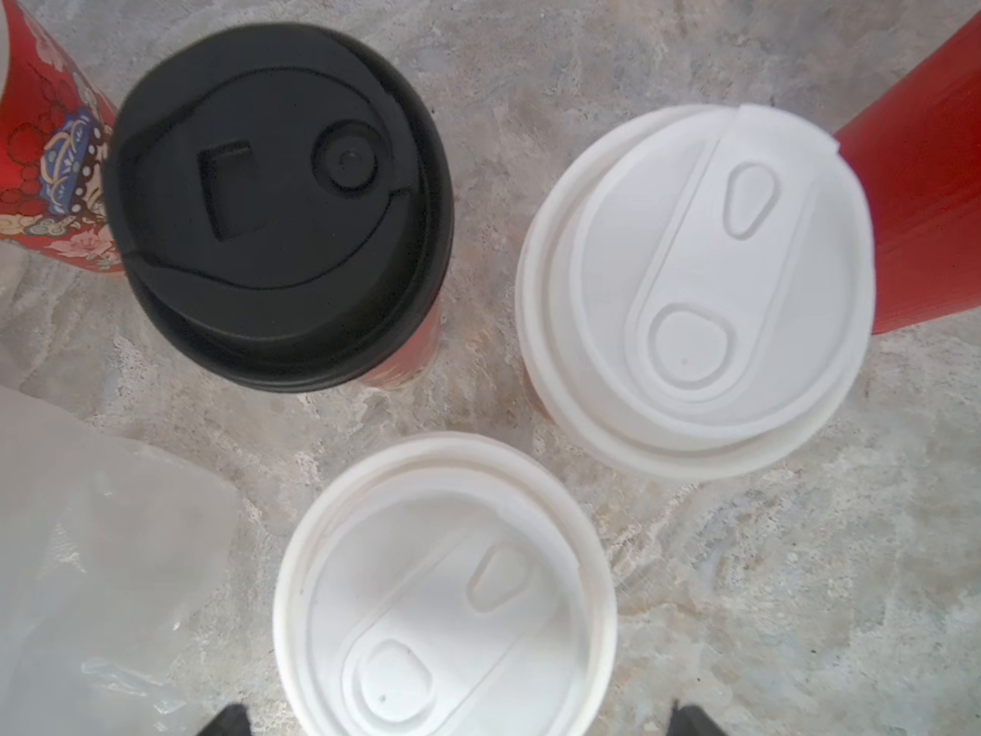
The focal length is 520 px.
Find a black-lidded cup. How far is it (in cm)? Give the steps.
Location: (278, 181)
Edges: (107, 208), (452, 208)
Size in pixels = 452 - 107 = 345 px
Real size: about 8.3 cm
Distance = focal length * real size / size in pixels = 520 * 8.3 / 345 = 12.5 cm
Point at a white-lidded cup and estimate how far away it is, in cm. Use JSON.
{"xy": [698, 285], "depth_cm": 12.9}
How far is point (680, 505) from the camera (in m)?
0.304
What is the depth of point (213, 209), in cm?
13.1
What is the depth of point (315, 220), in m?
0.132
